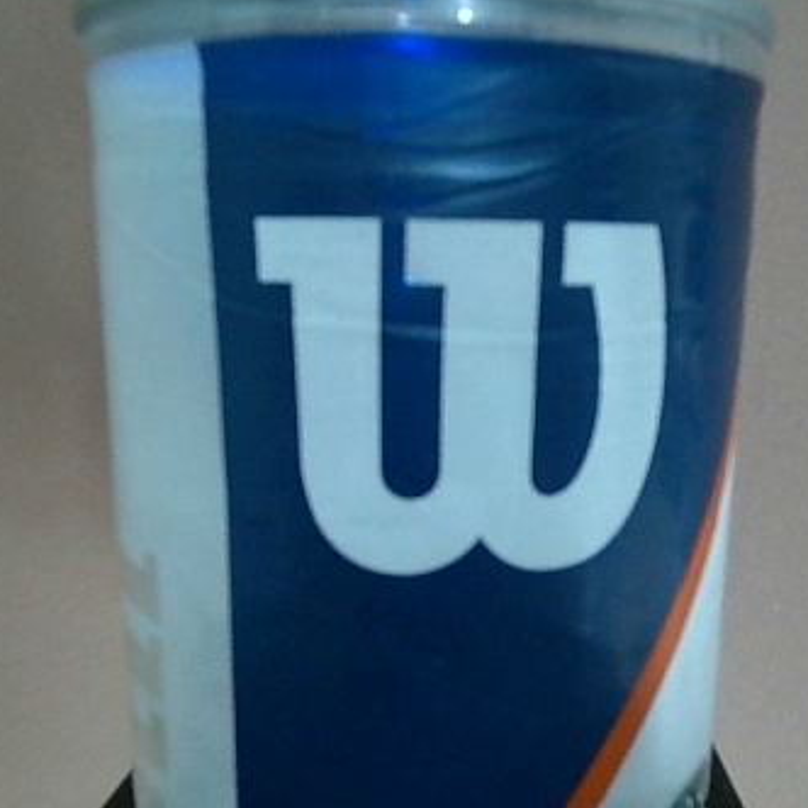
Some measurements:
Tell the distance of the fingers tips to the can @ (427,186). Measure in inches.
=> 4.5in
